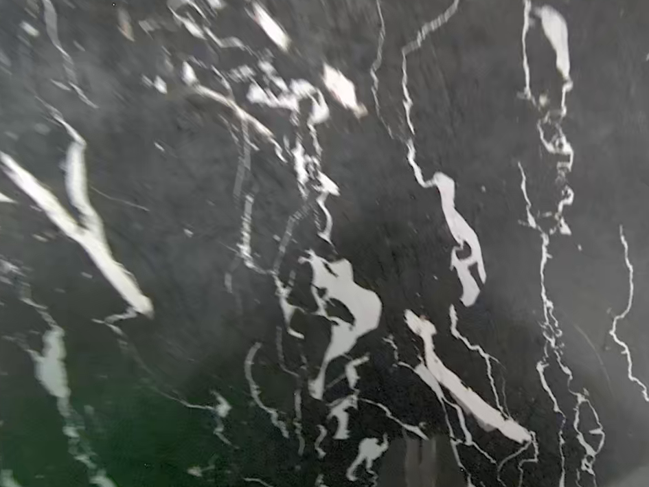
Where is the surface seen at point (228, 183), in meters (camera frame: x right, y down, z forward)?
(-0.037, -0.024, 0.199)

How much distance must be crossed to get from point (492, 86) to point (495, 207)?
1.80 inches

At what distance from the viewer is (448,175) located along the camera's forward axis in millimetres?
180

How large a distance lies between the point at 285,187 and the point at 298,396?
83 mm

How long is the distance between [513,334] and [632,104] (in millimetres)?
101

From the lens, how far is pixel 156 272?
21.2cm

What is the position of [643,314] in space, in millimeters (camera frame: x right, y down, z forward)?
(134, 29, 173)

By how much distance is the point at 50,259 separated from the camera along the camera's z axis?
22.0cm

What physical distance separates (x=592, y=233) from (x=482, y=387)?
0.076m

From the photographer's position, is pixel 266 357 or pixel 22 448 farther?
pixel 22 448

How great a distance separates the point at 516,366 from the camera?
0.188m

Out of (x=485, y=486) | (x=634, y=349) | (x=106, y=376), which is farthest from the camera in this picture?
(x=106, y=376)

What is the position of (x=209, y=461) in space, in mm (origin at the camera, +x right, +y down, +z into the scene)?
(-46, 87, 223)

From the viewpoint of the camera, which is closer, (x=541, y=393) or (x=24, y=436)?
(x=541, y=393)

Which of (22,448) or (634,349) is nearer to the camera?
(634,349)

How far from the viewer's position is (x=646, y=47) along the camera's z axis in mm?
155

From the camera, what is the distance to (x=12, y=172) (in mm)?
217

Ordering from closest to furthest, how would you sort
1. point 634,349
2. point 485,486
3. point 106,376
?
point 634,349
point 485,486
point 106,376

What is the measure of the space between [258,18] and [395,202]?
3.42 inches

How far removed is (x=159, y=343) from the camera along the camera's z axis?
0.714ft

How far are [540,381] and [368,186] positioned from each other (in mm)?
106

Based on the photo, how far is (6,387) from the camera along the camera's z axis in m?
0.235

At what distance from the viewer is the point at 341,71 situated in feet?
0.597
